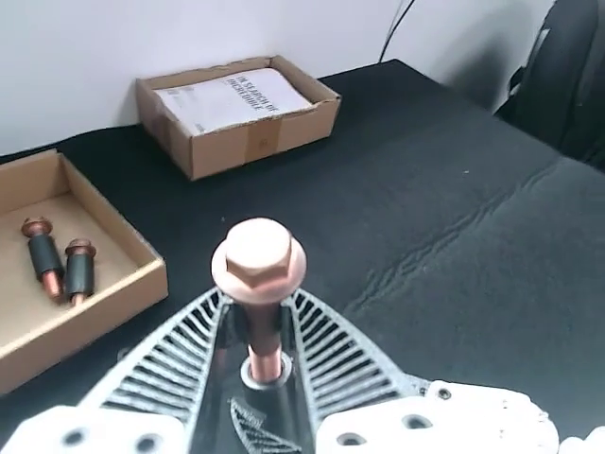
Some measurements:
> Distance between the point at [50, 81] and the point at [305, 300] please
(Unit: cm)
roughly 38.4 cm
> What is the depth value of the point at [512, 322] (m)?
roughly 0.366 m
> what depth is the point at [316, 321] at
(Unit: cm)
roughly 10.4 cm
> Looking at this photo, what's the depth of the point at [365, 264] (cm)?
roughly 37.1 cm
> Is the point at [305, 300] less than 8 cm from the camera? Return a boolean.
false
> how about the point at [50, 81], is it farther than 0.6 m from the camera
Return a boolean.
false
